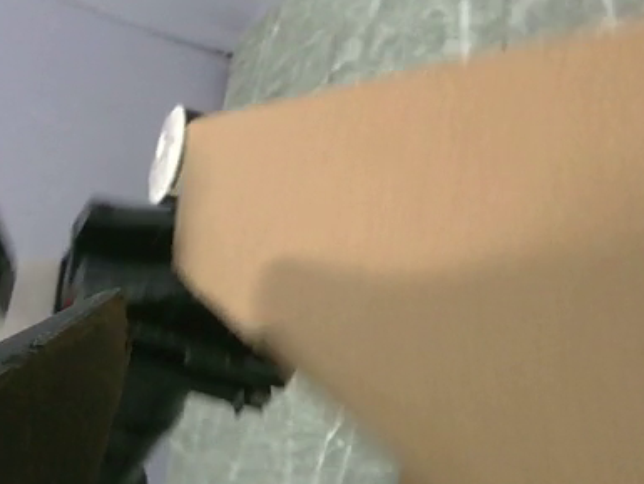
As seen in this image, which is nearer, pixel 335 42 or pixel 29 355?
pixel 29 355

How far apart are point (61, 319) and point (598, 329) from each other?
94 millimetres

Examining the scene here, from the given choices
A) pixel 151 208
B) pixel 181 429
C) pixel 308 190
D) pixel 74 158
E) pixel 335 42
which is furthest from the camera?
pixel 74 158

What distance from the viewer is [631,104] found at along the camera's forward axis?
99 millimetres

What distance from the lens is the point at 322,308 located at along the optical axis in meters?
0.15

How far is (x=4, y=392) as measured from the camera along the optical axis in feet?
0.32

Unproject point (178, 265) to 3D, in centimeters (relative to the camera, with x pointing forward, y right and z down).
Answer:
(26.2, -5.7, 0.9)

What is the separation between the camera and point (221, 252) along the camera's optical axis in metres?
0.21

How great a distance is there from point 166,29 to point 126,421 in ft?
2.29

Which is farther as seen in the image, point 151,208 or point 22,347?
point 151,208

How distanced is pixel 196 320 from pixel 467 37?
0.956ft

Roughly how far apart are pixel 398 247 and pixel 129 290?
0.491 feet

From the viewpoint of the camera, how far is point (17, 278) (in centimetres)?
28.1

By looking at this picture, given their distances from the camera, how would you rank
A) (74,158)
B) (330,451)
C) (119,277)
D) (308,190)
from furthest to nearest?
(74,158)
(330,451)
(119,277)
(308,190)

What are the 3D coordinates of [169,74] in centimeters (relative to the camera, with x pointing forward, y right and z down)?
(87.9, -20.3, -22.4)

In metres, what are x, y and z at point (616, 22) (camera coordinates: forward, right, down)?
(0.342, 0.157, -0.116)

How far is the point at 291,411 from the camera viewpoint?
544 millimetres

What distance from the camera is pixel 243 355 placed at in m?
0.28

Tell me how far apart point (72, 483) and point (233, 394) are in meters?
0.17

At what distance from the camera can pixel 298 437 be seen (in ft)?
1.73

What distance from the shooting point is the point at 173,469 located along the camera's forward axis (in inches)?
29.35

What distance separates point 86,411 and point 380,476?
0.34 m

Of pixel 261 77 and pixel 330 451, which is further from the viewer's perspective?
pixel 261 77
